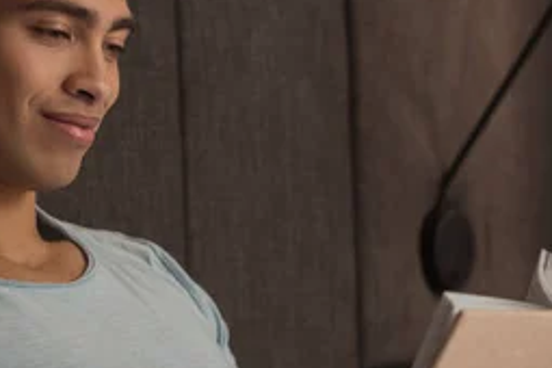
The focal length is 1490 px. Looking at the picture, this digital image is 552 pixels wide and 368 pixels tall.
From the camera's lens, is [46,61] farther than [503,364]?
Yes

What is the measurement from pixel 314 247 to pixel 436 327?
102 centimetres

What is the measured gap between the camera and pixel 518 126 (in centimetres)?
250

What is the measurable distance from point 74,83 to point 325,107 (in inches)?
26.2

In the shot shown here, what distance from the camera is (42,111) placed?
143cm

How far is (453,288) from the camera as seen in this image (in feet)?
7.52

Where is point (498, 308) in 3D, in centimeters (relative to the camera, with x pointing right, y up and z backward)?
(15, -8, -101)

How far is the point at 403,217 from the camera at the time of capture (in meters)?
2.19

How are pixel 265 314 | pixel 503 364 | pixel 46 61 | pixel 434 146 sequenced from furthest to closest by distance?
pixel 434 146, pixel 265 314, pixel 46 61, pixel 503 364

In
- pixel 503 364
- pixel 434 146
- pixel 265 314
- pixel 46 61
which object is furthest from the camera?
pixel 434 146

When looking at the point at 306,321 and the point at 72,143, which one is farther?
the point at 306,321

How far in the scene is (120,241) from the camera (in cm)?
164

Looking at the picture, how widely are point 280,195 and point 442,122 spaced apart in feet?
1.46

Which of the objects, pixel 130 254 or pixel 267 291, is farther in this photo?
pixel 267 291

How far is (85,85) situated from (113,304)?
0.71 feet

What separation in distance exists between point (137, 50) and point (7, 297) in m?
0.51

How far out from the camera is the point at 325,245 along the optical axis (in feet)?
6.64

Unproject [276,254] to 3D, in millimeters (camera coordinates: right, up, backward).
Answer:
(0, -92, -1946)

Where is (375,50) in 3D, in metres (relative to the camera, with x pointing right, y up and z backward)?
(0.14, 0.19, -2.16)

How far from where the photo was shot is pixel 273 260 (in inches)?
76.5

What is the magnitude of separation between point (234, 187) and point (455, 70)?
23.7 inches

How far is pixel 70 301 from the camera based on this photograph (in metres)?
1.41

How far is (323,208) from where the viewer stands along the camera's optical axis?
6.67 feet
